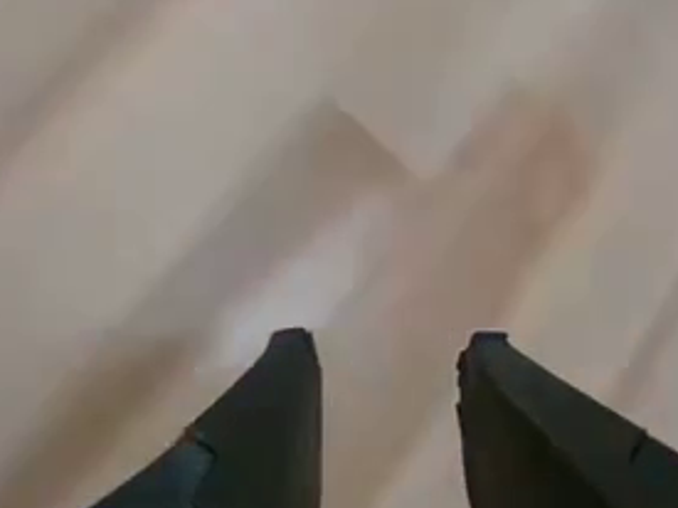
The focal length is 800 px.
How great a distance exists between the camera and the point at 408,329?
23.7 cm

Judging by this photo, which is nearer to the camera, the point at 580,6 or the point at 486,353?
the point at 486,353

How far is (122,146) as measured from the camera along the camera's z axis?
21.7 cm

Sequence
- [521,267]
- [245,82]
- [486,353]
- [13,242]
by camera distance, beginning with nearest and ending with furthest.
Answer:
[486,353], [13,242], [245,82], [521,267]

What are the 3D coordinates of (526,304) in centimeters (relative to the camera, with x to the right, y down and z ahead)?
(5.8, 1.5, 24.9)

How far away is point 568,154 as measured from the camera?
0.259m

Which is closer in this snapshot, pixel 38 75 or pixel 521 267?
pixel 38 75

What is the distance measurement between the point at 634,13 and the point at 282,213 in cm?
14.5

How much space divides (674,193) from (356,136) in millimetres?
114

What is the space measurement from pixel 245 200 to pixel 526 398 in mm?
151

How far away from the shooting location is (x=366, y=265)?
0.235 meters

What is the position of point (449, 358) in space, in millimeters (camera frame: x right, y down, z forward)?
(33, 31, 240)

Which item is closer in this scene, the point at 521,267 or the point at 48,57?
the point at 48,57

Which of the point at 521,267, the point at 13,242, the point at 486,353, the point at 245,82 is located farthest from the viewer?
the point at 521,267

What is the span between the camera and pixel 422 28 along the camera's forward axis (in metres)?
0.249

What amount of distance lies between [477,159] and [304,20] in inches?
2.67

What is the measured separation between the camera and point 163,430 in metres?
0.213

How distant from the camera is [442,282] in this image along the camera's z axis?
0.241 m

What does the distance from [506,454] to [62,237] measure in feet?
0.514

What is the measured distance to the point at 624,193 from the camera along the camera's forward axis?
0.867ft

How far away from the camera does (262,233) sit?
0.743ft

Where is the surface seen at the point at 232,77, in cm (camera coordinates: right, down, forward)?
(-3.1, -5.1, 22.8)

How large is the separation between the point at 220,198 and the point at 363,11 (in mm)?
74
